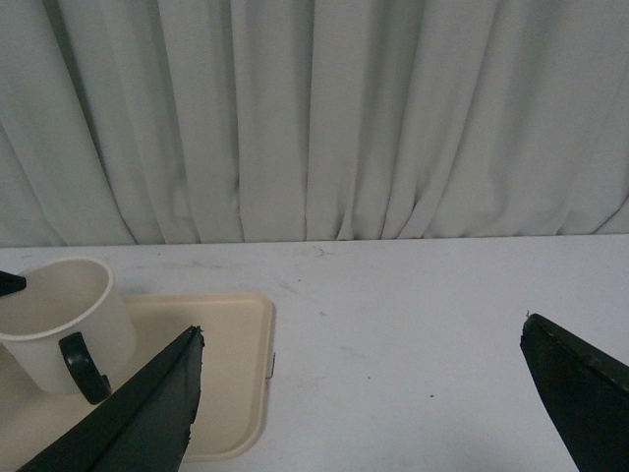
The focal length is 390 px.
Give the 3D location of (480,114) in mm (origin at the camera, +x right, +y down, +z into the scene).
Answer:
(214, -164, 505)

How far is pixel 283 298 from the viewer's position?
0.522 m

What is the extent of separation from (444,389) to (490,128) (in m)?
0.341

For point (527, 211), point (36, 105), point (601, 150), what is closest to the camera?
point (36, 105)

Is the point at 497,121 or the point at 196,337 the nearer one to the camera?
the point at 196,337

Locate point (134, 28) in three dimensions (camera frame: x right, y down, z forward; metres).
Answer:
(-0.203, -0.239, 0.435)

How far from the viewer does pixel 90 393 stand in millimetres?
306

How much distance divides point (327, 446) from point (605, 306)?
0.411 m

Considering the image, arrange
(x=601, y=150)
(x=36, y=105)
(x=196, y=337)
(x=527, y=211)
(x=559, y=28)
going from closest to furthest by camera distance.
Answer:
(x=196, y=337), (x=559, y=28), (x=36, y=105), (x=601, y=150), (x=527, y=211)

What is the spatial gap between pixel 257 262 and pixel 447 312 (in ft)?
0.916

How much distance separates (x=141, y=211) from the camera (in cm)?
59.5

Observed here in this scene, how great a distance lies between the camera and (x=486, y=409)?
37.6 centimetres

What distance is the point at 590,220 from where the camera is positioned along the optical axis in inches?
24.70

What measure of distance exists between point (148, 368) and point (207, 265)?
520mm

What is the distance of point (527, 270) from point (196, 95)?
0.516 metres

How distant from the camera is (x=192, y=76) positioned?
0.465 m

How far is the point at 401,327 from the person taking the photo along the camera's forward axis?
47.3 centimetres

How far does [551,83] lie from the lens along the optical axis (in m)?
0.484

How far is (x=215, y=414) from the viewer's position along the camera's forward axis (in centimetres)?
36.8

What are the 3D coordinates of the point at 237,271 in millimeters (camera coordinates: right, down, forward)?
(-114, 45, 573)

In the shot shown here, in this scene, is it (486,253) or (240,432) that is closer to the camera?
(240,432)

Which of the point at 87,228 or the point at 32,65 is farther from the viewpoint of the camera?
the point at 87,228

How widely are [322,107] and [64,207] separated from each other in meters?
0.413
